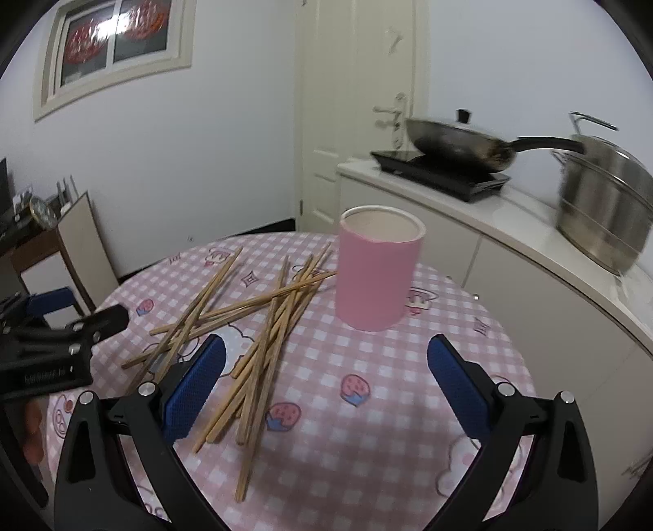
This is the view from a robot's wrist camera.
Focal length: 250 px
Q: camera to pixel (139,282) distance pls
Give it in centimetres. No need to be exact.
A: That's 31cm.
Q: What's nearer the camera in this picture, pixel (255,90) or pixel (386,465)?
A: Pixel (386,465) is nearer the lens.
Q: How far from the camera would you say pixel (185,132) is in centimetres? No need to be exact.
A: 114cm, roughly.
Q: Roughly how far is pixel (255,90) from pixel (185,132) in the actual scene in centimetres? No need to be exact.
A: That's roughly 50cm.
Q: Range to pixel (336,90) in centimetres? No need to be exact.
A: 111cm, roughly.
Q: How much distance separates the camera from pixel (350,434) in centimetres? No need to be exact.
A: Its depth is about 17cm.
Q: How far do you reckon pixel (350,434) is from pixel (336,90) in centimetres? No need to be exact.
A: I'd say 143cm.
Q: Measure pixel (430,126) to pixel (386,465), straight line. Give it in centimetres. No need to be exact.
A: My estimate is 59cm.
